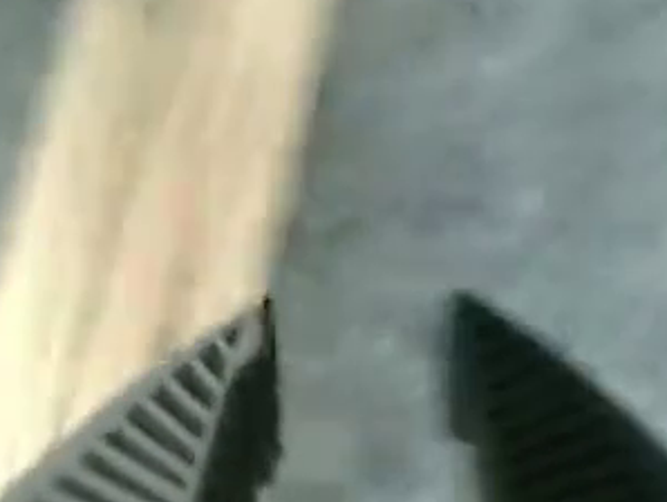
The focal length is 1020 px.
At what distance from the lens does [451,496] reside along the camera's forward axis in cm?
16.6

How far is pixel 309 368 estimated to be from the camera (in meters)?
0.167

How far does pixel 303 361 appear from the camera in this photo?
0.167 metres

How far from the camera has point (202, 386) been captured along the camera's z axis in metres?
0.116

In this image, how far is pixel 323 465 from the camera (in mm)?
168

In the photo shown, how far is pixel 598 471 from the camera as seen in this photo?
0.319 feet

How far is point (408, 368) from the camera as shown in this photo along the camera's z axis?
16.4 centimetres

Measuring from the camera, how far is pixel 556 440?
0.102 m

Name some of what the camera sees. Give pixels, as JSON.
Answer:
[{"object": "loose chopsticks", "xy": [198, 93]}]
